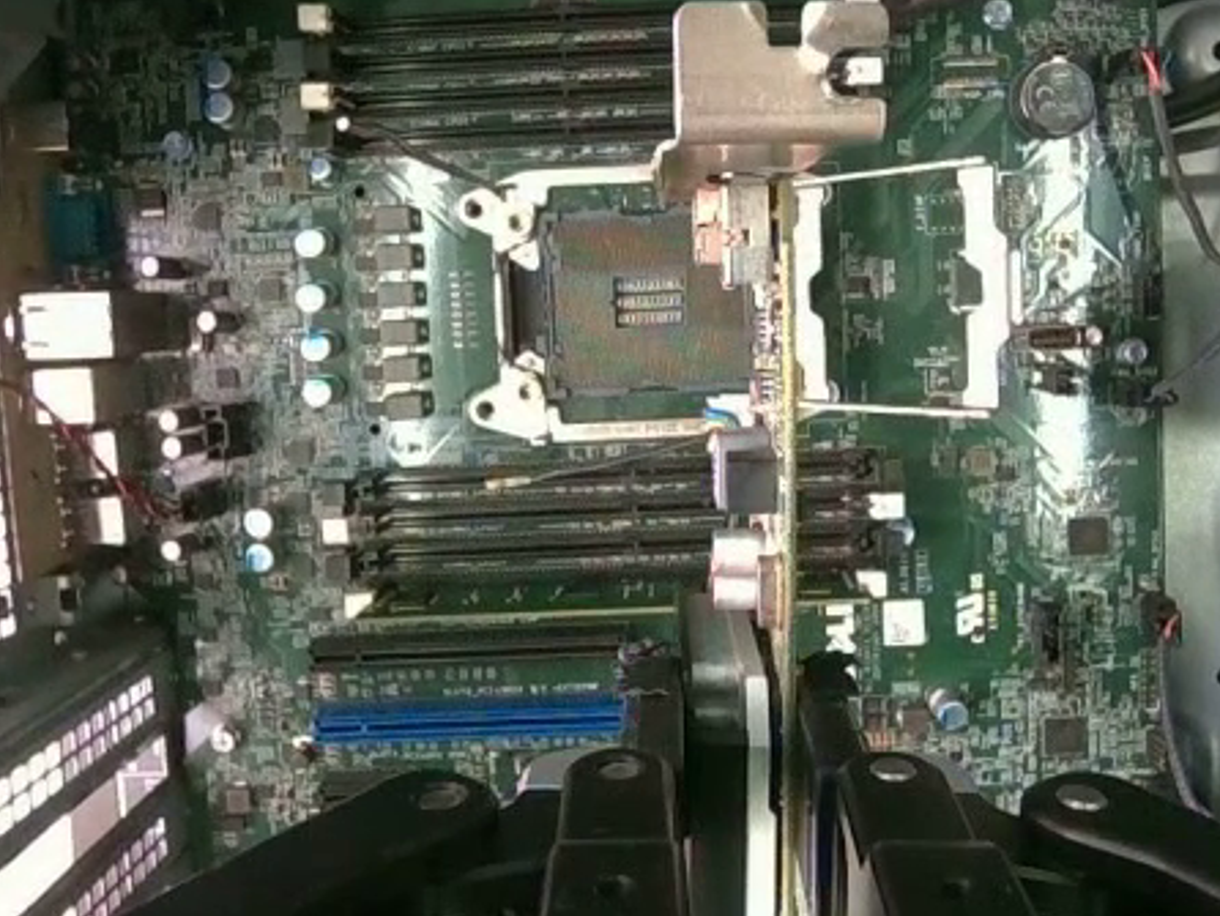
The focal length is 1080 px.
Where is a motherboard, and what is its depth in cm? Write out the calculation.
Location: (419, 441)
Endpoints: (110, 431), (1156, 365)
Span in the image = sqrt((1156 - 110)^2 + (431 - 365)^2) = 1048 px
Real span: about 29.0 cm
Depth = focal length * real span / span in the image = 1080 * 29.0 / 1048 = 29.9 cm
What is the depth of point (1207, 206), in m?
0.31
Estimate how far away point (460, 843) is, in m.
0.10
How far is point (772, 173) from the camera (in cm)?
13.8
